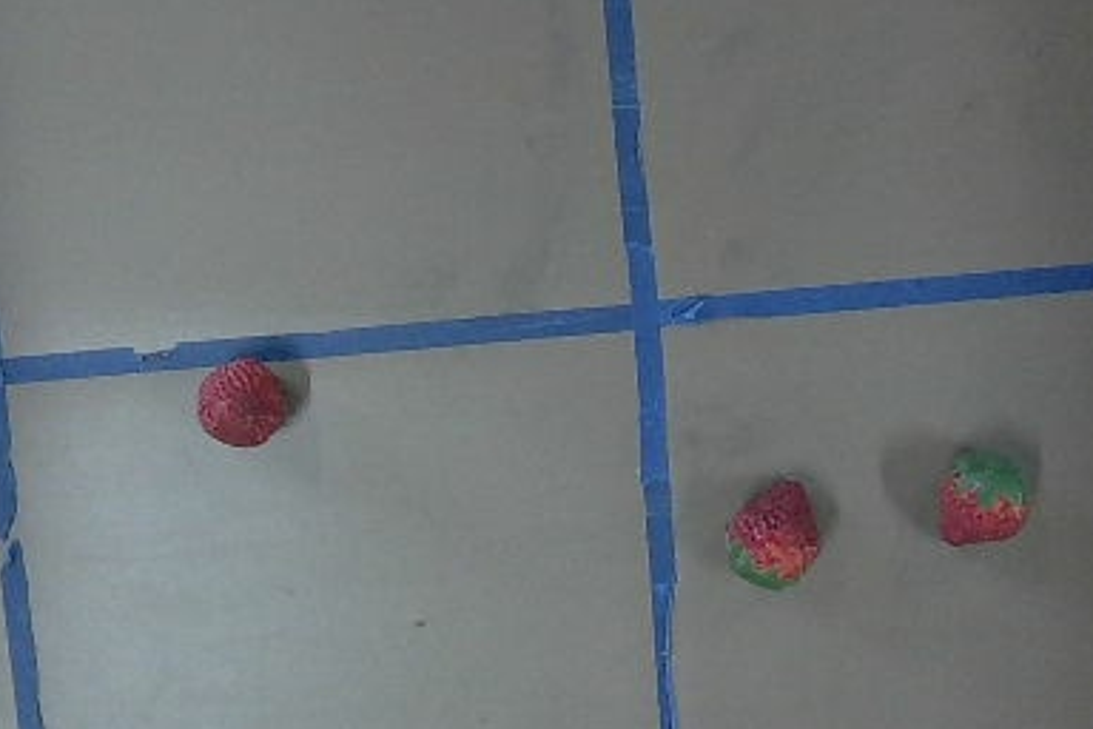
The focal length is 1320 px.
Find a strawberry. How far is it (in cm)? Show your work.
Pixel: (775, 536)
Endpoints: (740, 575), (810, 504)
Apparent span = √((810 - 740)² + (575 - 504)²) = 100 px
Actual span ≈ 3.6 cm
Distance = focal length × actual span / apparent span = 1320 × 3.6 / 100 = 47.5 cm
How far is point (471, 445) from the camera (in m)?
0.49
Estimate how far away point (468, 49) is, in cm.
47.8
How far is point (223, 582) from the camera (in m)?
0.50
